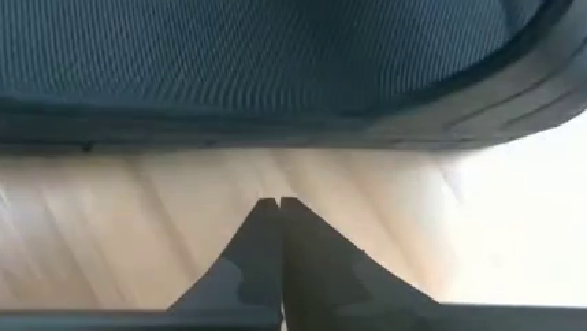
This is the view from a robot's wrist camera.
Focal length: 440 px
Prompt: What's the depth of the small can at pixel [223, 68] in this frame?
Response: This photo doesn't show any small can.

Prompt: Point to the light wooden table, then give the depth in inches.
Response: [10, 229], 3.6 inches

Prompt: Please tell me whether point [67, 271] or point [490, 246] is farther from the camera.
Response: point [490, 246]

